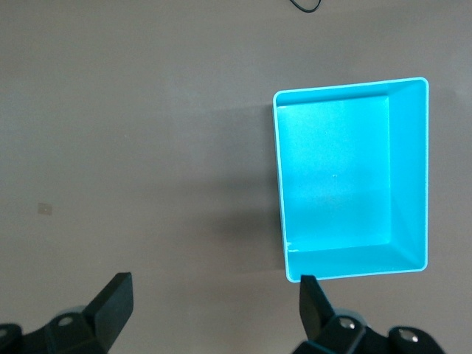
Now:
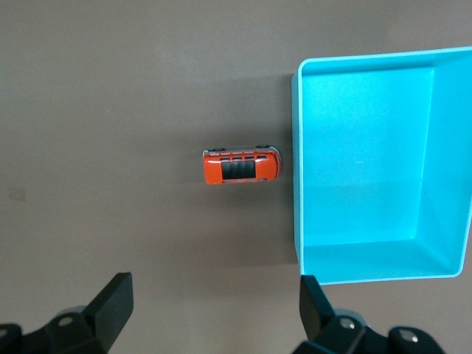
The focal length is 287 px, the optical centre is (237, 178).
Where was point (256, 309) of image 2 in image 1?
[252, 313]
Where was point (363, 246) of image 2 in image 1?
[345, 250]
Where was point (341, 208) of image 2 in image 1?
[322, 216]
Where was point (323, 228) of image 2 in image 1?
[308, 235]
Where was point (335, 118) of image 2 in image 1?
[311, 139]
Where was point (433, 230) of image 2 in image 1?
[402, 232]
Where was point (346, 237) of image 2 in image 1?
[329, 243]
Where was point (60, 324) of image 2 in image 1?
on the gripper
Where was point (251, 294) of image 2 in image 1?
[246, 298]
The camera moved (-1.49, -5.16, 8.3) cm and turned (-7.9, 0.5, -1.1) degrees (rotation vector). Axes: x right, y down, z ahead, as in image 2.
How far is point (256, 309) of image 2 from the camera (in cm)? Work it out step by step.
Match in image 1: (252, 313)
Lens distortion: small
Corrected for the turn = (252, 313) rotated by (7.9, -0.5, 1.1) degrees = (247, 268)
Parallax in y = 268 - 309 = -41 px
Pixels from centre = 268 - 178 = 90 px
Depth = (focal length · move down - pixels from centre · move ahead) / parallax = (287 · (-5.16) - 90 · 8.3) / (-41) = (-1480.92 - 747) / (-41) = -2227.92 / (-41) = 54.3 cm
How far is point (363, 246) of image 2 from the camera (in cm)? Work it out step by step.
Match in image 1: (345, 250)
Lens distortion: small
Corrected for the turn = (345, 250) rotated by (7.9, -0.5, 1.1) degrees = (339, 211)
Parallax in y = 211 - 246 = -35 px
Pixels from centre = 211 - 178 = 33 px
Depth = (focal length · move down - pixels from centre · move ahead) / parallax = (287 · (-5.16) - 33 · 8.3) / (-35) = (-1480.92 - 273.9) / (-35) = -1754.82 / (-35) = 50.1 cm
